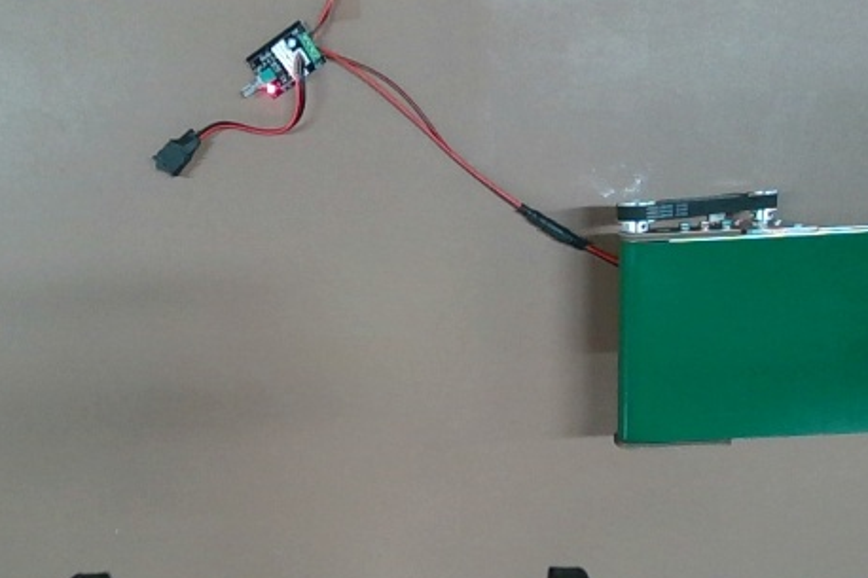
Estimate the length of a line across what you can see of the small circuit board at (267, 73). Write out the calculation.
Actual span ≈ 6.6 cm
Edges: (242, 92), (313, 41)
Span in pixels = √((313 − 242)² + (92 − 41)²) = 87 px
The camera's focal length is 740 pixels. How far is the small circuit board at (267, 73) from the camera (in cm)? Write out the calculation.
Distance from the camera = focal length × actual span ÷ span in pixels = 740 × 6.6 ÷ 87 = 56.1 cm
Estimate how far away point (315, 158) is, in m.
0.565
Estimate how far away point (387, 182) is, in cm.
56.8
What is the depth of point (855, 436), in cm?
60.6
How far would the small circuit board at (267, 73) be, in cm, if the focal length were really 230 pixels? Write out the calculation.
Distance from the camera = focal length × actual span ÷ span in pixels = 230 × 6.6 ÷ 87 = 17.4 cm
